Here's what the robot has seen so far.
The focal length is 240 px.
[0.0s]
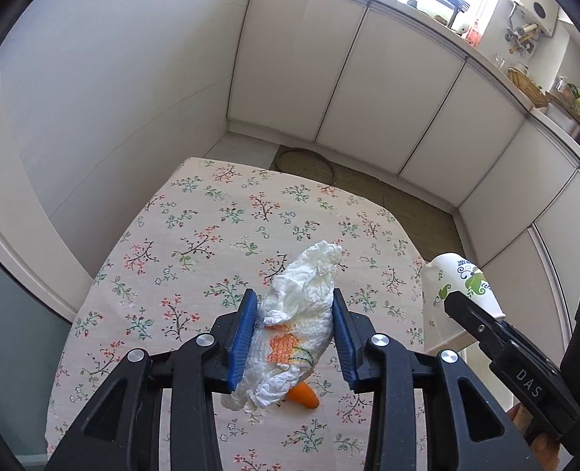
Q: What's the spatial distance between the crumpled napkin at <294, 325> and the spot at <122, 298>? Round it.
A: 11 inches
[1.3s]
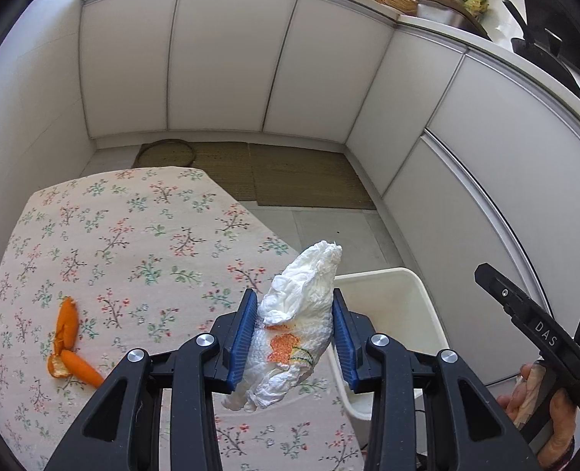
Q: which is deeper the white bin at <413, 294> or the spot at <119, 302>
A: The white bin at <413, 294>
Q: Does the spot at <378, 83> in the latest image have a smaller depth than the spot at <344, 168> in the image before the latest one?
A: Yes
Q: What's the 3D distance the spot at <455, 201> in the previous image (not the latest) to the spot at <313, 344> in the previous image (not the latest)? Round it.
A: 48 inches
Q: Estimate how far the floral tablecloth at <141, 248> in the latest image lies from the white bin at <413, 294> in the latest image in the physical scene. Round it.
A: 19 inches
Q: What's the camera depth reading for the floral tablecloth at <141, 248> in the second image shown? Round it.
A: 12 inches
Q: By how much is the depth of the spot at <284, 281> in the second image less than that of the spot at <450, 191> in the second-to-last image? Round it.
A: 32 inches
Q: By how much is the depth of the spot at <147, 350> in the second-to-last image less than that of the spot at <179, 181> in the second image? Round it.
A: 7 inches
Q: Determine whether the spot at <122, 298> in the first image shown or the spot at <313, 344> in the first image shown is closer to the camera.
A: The spot at <313, 344> in the first image shown
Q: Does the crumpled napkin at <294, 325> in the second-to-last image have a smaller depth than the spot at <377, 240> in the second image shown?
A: Yes
